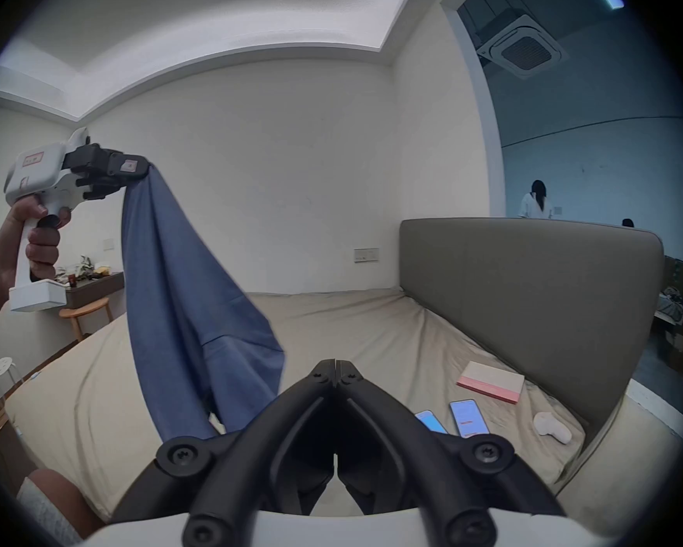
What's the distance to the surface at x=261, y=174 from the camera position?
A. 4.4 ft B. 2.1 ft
A

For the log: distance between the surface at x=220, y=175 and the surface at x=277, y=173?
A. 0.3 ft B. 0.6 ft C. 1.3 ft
C

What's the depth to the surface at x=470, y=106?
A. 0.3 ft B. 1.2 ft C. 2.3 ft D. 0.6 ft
C

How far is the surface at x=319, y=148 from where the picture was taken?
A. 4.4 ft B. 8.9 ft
A

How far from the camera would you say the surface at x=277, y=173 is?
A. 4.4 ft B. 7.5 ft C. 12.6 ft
A

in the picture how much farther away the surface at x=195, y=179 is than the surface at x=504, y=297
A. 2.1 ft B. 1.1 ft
A

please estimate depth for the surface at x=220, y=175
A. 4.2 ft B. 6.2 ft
A

